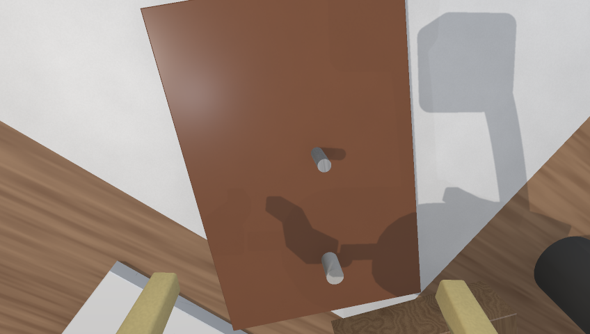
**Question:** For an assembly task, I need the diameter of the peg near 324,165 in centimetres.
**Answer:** 0.6 cm

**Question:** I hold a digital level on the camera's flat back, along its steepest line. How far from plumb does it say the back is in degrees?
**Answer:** 72°

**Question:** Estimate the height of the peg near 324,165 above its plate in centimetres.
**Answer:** 2.3 cm

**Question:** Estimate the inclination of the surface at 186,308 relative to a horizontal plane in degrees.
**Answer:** 89°

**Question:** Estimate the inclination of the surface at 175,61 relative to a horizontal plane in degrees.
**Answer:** 0°

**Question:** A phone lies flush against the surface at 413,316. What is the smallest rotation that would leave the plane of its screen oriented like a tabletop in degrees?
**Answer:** 90°

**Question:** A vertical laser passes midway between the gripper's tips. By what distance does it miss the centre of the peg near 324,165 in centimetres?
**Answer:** 2.8 cm

